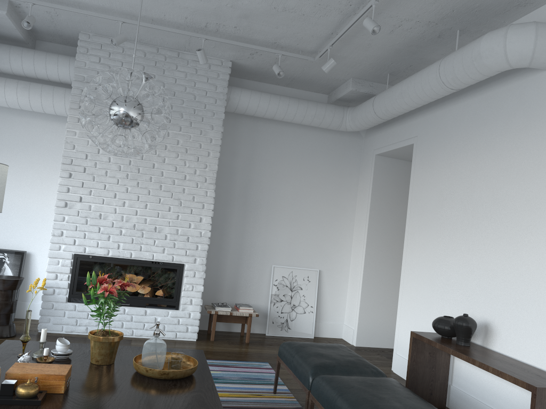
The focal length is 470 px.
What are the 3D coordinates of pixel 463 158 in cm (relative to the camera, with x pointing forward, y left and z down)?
(426, -171, -42)

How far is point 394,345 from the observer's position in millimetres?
5010

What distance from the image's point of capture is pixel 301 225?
6.22 metres

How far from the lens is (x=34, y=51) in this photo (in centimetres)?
511

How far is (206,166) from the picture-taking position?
211 inches

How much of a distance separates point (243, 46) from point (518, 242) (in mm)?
3118

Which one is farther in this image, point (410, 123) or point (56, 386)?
point (410, 123)

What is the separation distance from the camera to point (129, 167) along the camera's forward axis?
5.16m

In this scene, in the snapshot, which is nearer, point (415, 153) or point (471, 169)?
point (471, 169)

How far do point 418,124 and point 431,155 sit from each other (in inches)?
19.4

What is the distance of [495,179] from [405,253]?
4.83ft

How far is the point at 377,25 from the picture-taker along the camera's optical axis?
356cm

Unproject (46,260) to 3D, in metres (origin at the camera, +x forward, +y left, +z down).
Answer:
(5.48, 2.62, 0.65)

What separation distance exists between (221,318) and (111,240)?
1553mm

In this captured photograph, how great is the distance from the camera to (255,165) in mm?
6104

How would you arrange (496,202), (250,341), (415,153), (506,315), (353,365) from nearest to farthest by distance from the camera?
1. (353,365)
2. (506,315)
3. (496,202)
4. (415,153)
5. (250,341)

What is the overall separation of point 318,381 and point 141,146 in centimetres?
333

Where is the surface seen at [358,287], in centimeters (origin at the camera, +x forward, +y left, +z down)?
(606, -109, 106)

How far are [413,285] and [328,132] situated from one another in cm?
247

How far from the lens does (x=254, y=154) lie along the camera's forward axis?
610 cm

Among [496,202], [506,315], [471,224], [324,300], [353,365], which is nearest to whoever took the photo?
[353,365]

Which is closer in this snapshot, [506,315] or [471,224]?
[506,315]

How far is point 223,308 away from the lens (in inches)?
215
